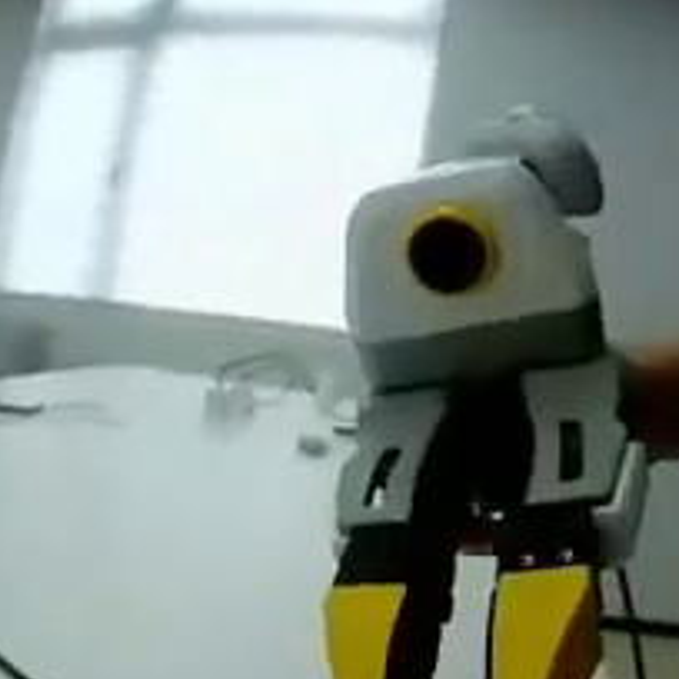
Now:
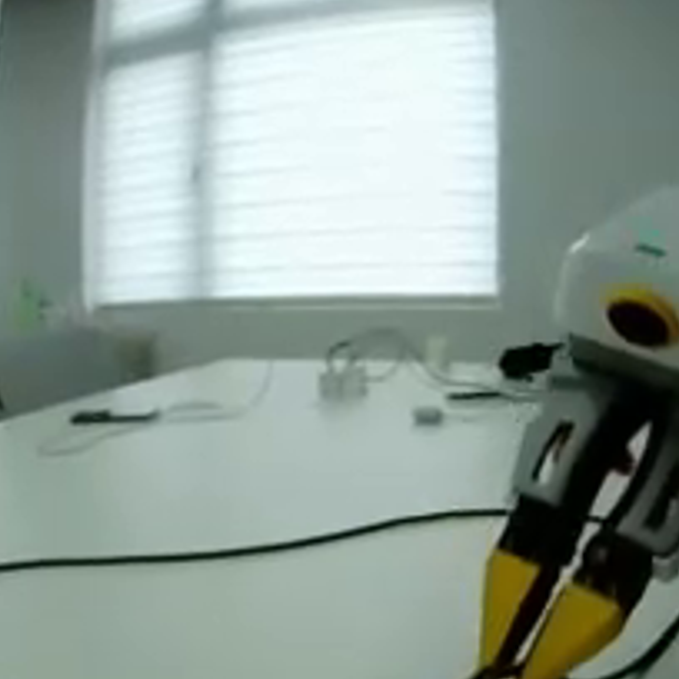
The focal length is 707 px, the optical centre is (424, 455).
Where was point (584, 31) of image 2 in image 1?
[523, 85]
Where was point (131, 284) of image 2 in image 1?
[35, 274]
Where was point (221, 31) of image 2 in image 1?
[167, 32]
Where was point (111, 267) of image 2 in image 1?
[18, 254]
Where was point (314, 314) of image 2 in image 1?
[211, 331]
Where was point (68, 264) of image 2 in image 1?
out of view
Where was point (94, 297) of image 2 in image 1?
out of view
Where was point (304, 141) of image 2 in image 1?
[228, 155]
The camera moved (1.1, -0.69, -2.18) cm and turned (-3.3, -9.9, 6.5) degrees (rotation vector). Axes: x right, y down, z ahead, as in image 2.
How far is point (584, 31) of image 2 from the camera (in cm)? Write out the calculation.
Same point in image 1: (523, 85)
Lens distortion: too large to triangulate
Depth ≈ 205.7 cm
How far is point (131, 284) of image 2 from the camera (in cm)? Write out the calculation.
Same point in image 1: (35, 274)
Lens distortion: too large to triangulate
Depth ≈ 272.1 cm
